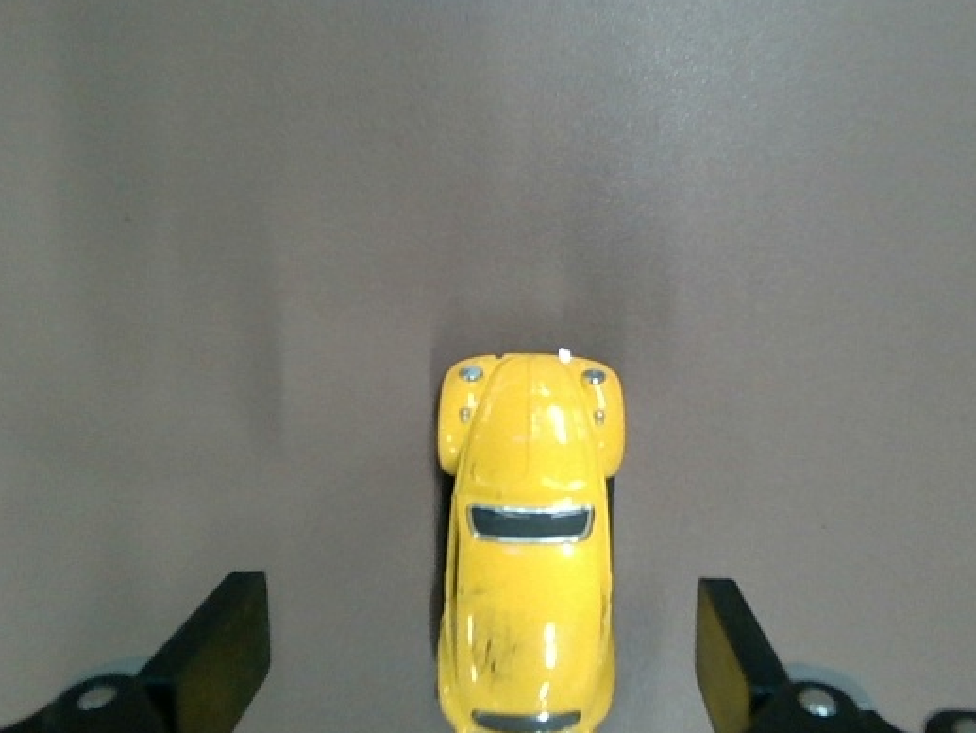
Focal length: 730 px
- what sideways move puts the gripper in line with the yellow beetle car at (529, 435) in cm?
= 0.9 to the right
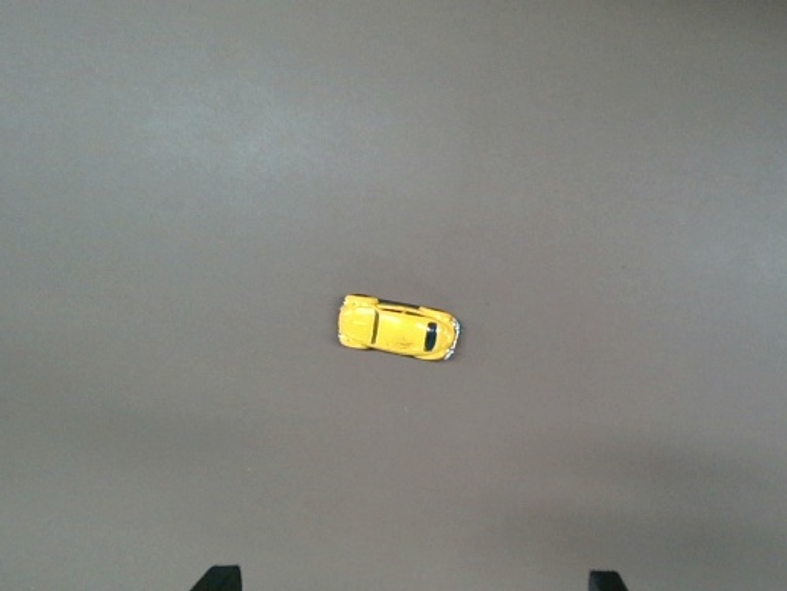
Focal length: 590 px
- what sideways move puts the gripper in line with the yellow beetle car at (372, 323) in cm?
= 6.2 to the left
